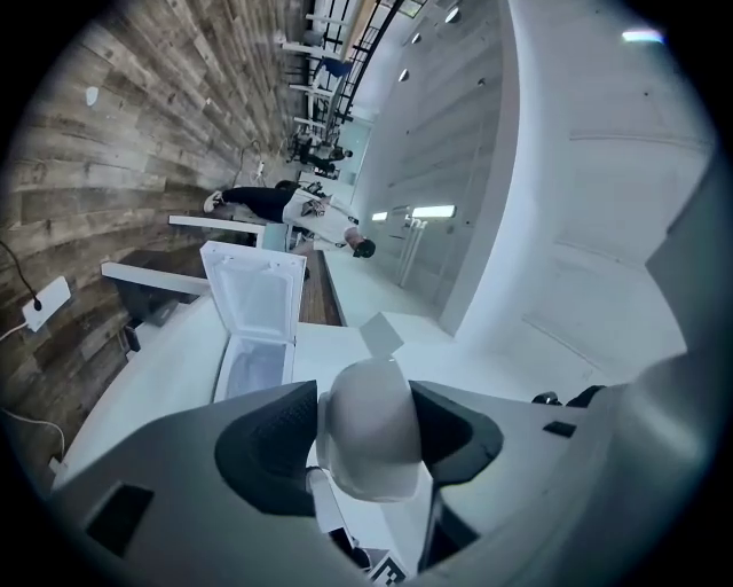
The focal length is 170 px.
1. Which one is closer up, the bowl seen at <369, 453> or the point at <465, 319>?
bowl seen at <369, 453>
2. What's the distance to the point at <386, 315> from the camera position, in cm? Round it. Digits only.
121
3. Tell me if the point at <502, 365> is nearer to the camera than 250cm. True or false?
true
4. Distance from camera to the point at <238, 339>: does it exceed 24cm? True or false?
true
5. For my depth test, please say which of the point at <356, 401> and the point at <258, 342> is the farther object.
point at <258, 342>
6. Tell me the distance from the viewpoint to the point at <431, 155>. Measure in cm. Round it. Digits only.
313
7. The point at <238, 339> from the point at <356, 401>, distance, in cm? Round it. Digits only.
61
